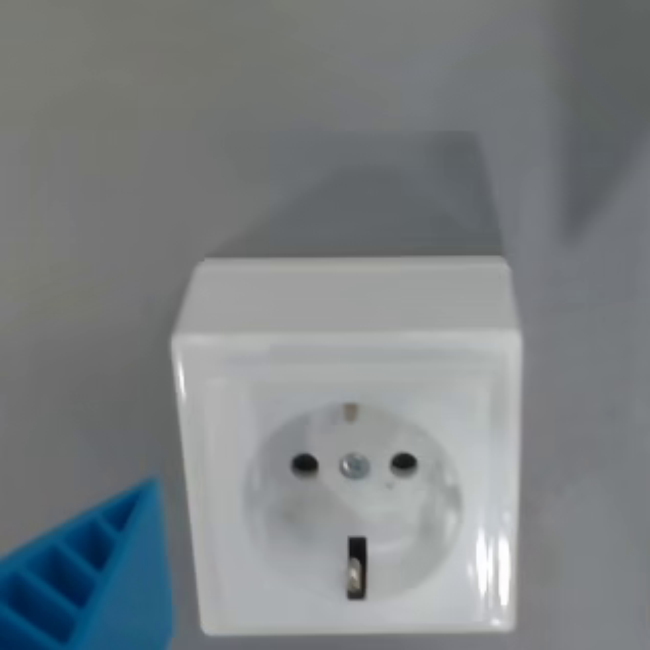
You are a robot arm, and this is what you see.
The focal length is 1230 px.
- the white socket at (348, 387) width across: 2.4 inches.
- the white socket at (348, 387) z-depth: 8.5 inches.
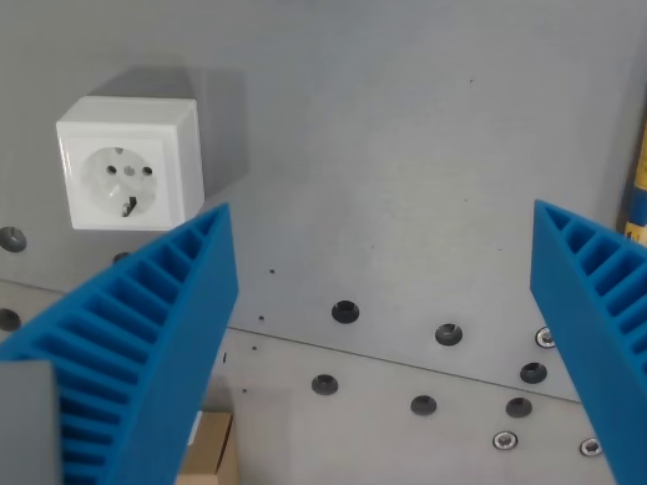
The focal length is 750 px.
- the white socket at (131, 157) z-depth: 16.0 inches.
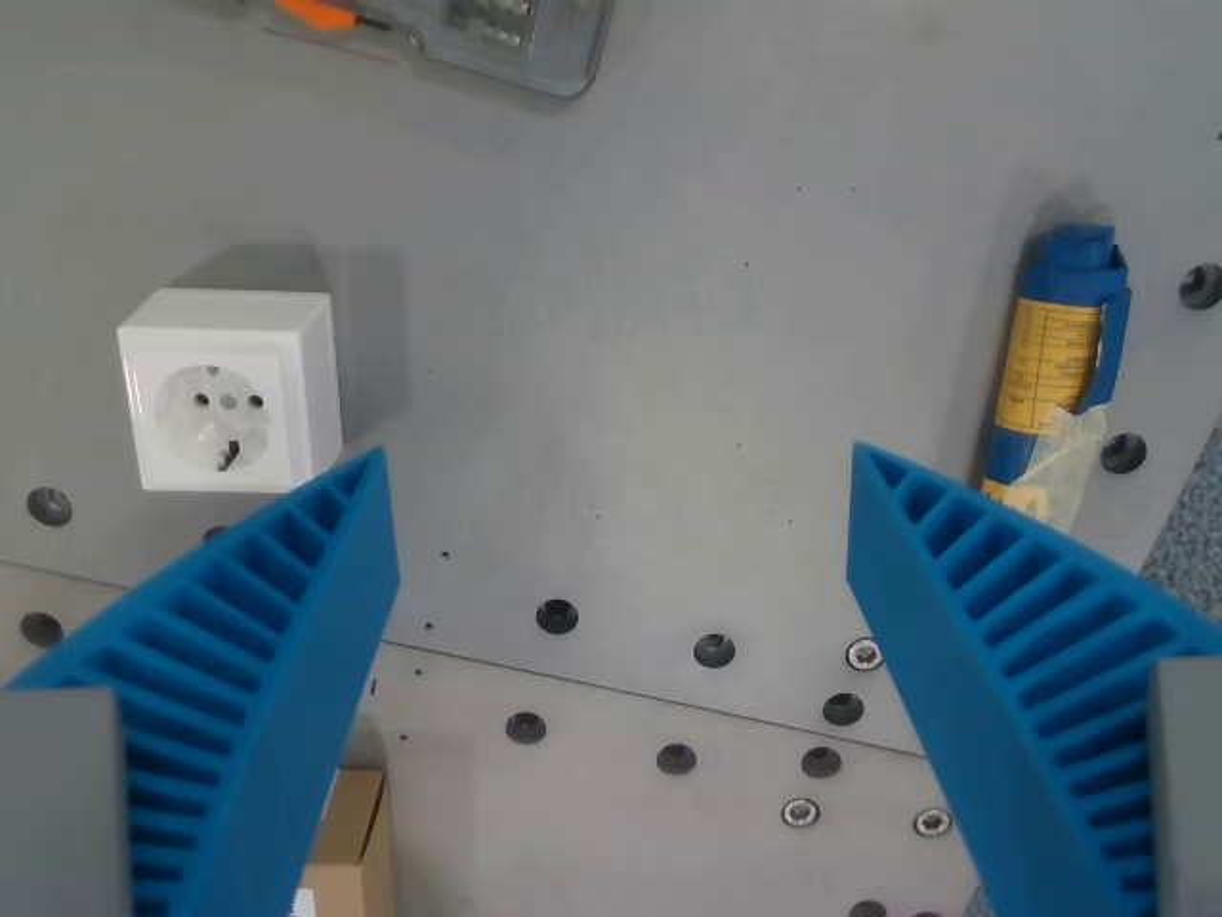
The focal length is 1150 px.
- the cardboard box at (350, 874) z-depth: 18.7 inches.
